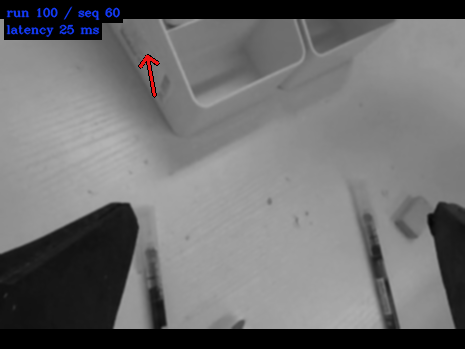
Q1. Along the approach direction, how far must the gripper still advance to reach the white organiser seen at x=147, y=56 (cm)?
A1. Close to 19.0 cm.

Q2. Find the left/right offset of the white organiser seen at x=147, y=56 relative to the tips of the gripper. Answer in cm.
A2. Something like 10.1 cm left.

